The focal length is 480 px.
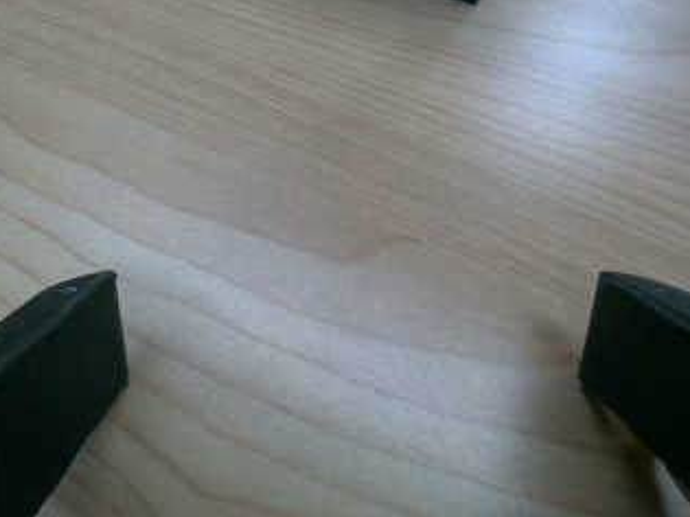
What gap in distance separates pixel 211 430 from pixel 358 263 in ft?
0.152

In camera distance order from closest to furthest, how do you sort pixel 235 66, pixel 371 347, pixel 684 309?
pixel 684 309 < pixel 371 347 < pixel 235 66

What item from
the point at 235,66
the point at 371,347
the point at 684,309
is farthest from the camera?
the point at 235,66

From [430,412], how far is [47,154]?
11.1 cm

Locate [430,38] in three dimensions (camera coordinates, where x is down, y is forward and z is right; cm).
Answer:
(-6.6, 14.4, 2.5)

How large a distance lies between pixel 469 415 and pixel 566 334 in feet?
0.092

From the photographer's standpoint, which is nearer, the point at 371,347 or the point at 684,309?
the point at 684,309

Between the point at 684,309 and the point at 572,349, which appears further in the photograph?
the point at 572,349

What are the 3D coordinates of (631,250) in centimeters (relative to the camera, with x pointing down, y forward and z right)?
(-0.2, 11.4, 6.6)

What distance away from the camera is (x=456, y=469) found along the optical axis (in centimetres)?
9.0

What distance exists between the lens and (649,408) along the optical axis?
0.075 m

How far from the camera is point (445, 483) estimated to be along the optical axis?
0.290 ft

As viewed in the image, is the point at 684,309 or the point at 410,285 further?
the point at 410,285

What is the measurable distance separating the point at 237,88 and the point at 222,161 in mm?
25

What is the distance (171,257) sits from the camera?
10.6 centimetres

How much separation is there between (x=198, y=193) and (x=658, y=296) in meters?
0.094

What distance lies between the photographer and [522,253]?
0.112 m

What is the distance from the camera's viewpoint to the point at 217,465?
8.7cm

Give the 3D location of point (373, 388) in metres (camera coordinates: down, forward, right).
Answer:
(0.026, 0.095, 0.005)

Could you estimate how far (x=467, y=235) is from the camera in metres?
0.113

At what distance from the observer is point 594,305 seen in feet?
0.272

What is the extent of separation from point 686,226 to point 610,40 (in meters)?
0.065

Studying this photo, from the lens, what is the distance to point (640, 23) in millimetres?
151
